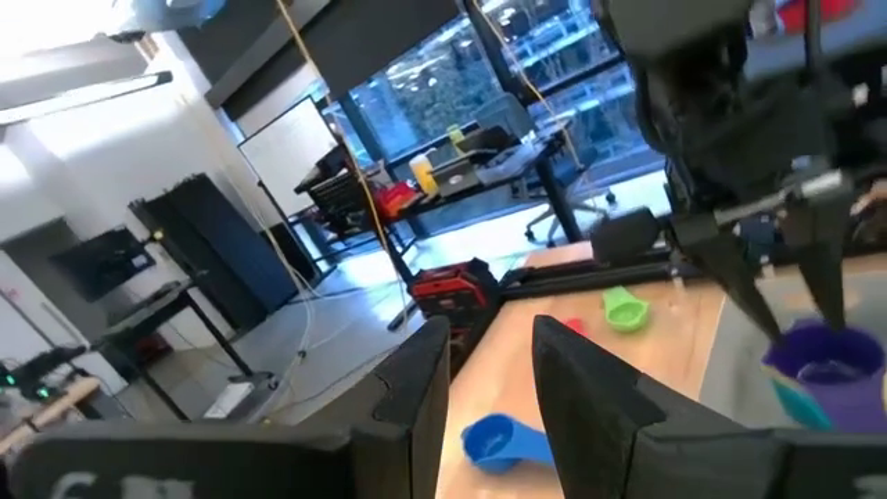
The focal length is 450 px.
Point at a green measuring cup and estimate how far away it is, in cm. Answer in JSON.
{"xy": [625, 311], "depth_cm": 60.9}
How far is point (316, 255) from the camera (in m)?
4.960
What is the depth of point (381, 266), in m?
4.373
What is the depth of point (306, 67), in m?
3.798
